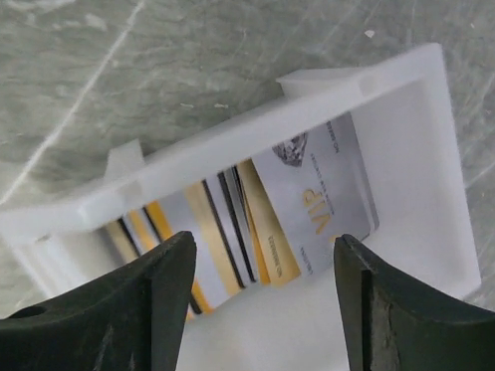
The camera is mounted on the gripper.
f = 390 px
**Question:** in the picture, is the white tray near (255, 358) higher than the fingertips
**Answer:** No.

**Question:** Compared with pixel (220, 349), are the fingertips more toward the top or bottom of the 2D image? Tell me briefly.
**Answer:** The fingertips are closer to the top edge than pixel (220, 349).

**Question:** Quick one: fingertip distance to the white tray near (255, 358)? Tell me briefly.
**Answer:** The white tray near (255, 358) lies roughly 6.6 cm from the fingertips.

